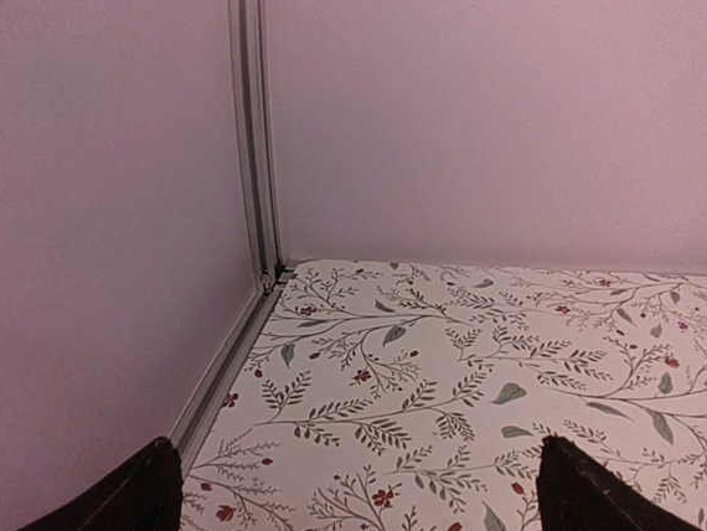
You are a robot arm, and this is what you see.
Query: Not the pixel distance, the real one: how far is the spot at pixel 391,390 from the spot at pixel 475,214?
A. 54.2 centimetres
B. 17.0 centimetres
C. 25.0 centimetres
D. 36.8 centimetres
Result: C
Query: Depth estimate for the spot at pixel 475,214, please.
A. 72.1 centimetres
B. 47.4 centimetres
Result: B
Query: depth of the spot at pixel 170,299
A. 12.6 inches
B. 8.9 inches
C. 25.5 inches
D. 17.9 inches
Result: A
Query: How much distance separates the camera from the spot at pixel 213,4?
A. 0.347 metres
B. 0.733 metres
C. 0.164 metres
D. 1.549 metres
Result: A
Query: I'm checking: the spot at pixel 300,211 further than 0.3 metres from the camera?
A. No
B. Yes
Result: B
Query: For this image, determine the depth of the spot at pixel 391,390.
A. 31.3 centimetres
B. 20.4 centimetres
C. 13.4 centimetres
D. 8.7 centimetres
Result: A
